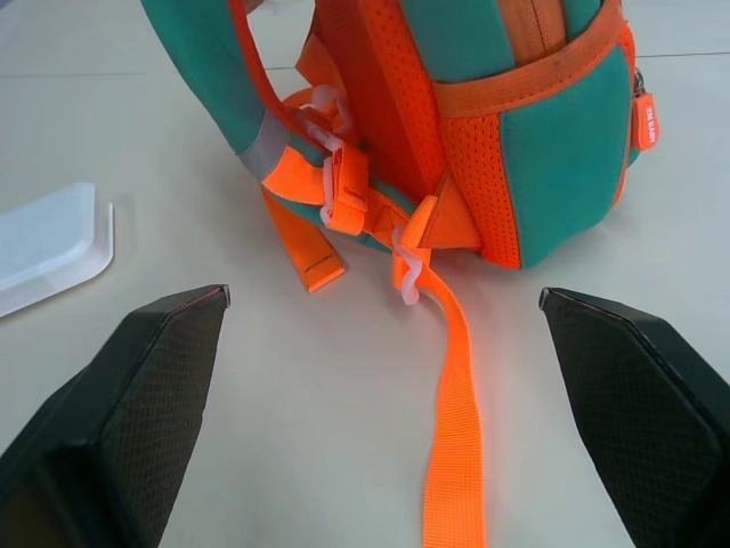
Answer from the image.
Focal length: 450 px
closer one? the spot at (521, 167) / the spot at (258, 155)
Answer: the spot at (521, 167)
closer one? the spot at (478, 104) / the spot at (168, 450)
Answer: the spot at (168, 450)
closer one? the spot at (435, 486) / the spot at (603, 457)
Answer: the spot at (603, 457)
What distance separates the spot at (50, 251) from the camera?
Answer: 234 millimeters
